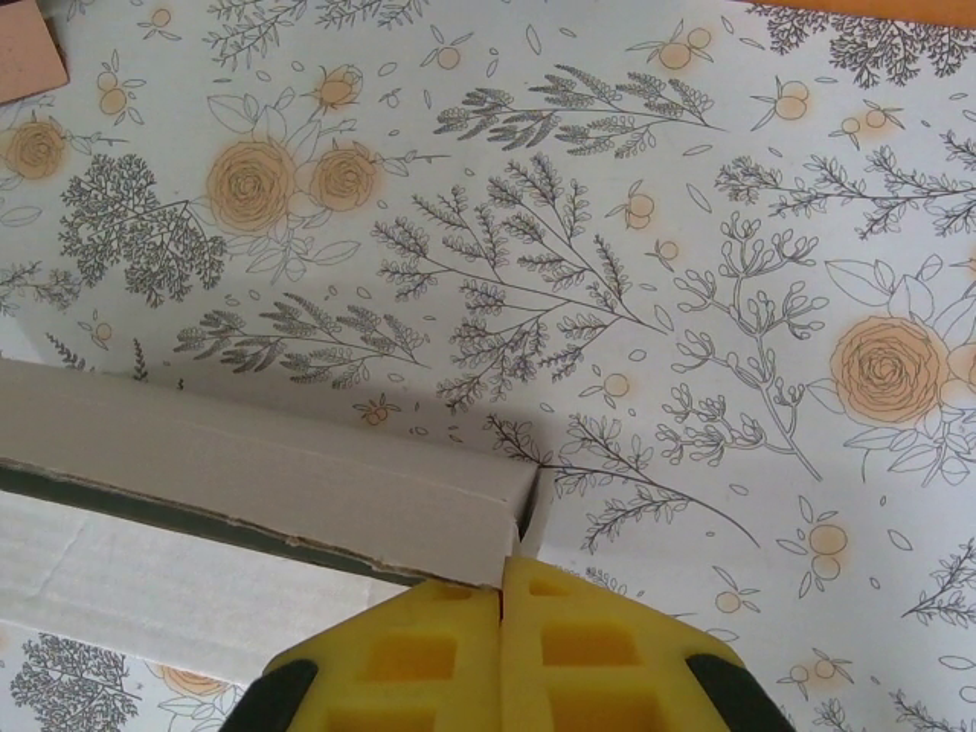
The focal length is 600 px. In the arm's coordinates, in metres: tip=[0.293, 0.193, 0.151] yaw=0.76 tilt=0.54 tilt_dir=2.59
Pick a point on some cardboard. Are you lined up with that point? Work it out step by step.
Cardboard: at (32, 69)
Spot straight below the gripper: (550, 486)
Gap right in the image: about -0.225 m
Gap up in the image: about 0.185 m
Image right, in the arm's axes = (cos(yaw), sin(yaw)) = (cos(0.76), sin(0.76)) = (0.725, 0.689)
Image up, in the arm's axes = (-sin(yaw), cos(yaw)) = (-0.689, 0.725)
Move = gap right * image right + gap up * image up = -0.225 * (0.725, 0.689) + 0.185 * (-0.689, 0.725) = (-0.291, -0.021) m
New position = tip + move = (0.293, 0.193) + (-0.291, -0.021) = (0.002, 0.172) m
Distance to move = sqrt((-0.291)^2 + (-0.021)^2) = 0.292 m
Lined up (within 0.02 m)? 0.292 >= 0.02, so no
